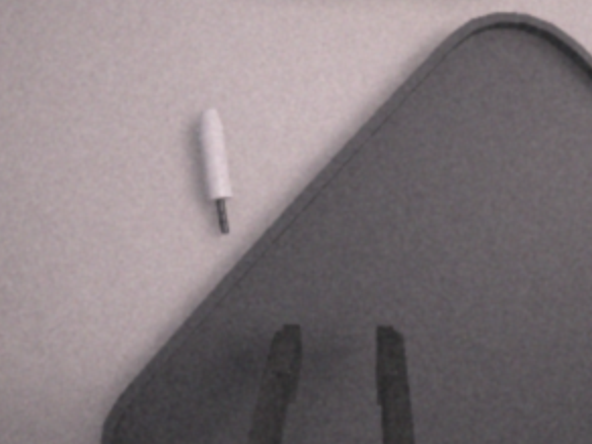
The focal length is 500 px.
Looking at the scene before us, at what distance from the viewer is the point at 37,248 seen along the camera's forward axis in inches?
8.04

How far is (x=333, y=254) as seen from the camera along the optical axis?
196mm

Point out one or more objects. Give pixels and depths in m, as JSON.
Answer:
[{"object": "plug", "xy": [215, 165], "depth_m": 0.193}, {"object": "tray", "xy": [493, 292], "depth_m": 0.192}]

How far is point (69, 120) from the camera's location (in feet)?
0.681

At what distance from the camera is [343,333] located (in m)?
0.194

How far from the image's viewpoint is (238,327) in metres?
0.196

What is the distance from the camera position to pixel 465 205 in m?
0.195

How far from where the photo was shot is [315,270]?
0.643 feet

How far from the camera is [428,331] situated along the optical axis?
7.58 inches
